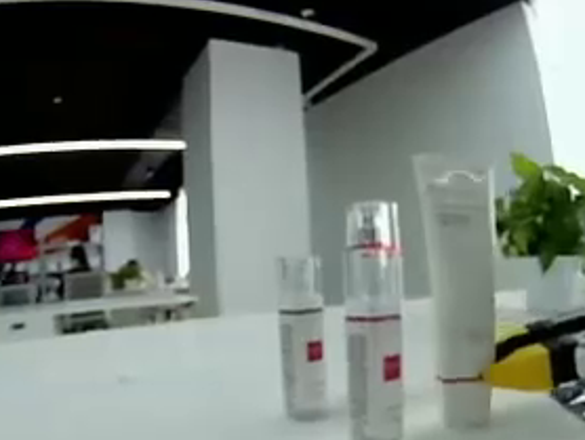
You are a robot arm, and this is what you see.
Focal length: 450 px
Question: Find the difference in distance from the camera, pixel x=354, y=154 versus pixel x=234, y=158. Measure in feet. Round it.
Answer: 2 ft

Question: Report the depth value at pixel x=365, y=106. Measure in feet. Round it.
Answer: 12 ft

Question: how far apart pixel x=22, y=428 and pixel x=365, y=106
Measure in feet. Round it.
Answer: 12 ft

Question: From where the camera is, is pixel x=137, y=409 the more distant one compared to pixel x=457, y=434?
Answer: yes

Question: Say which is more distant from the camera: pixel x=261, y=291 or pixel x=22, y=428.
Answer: pixel x=261, y=291

